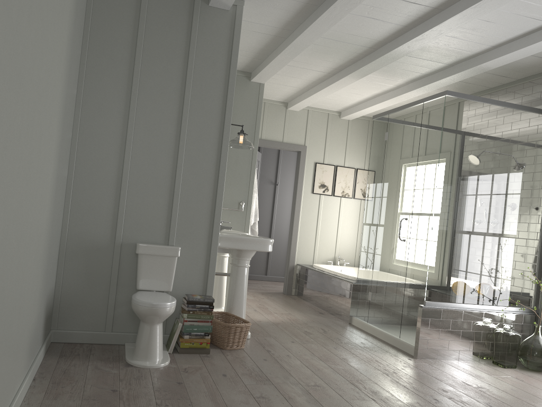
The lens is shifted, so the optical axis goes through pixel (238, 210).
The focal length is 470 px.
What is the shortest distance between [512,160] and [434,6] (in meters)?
1.70

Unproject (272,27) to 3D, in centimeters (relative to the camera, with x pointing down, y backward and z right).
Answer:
(-165, -420, 31)

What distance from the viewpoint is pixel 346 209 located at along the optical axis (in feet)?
23.2

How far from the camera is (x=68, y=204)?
3.44 m

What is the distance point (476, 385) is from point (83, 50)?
383cm

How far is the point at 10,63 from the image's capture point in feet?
4.92

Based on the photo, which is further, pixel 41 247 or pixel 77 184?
pixel 77 184

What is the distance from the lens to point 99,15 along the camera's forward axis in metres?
3.48

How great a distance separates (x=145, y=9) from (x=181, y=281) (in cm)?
209

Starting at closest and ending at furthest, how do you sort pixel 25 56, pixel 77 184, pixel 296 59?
pixel 25 56 < pixel 77 184 < pixel 296 59

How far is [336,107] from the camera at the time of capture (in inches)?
268

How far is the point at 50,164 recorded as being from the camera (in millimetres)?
2566

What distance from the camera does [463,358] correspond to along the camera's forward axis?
13.7 feet

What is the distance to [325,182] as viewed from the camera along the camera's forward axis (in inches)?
274

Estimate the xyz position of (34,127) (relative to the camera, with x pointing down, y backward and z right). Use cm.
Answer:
(-36, -200, -87)

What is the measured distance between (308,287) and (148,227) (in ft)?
11.1

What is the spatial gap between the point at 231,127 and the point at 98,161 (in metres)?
2.36

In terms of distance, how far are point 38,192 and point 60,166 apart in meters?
0.74

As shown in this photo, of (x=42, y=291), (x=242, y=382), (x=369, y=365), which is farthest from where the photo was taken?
(x=369, y=365)

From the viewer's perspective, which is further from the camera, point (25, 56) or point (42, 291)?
point (42, 291)

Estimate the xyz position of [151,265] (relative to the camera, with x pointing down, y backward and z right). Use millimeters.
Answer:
(405, -3489, -650)

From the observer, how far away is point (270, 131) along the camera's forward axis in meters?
6.75

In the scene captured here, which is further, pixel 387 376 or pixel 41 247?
pixel 387 376
